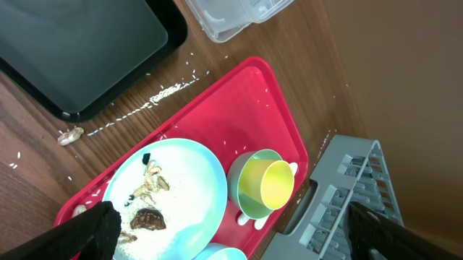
### How far am I from the yellow-green cup located at (262,186), measured at the fingertips?
28.1 centimetres.

### How far forward must the end effector still travel before its fingertips draw level with the light blue plate located at (184,157)?
21.7 centimetres.

### What side-to-side motion aligns the claw with the light blue plate located at (184,157)?
Left by 6.9 centimetres.

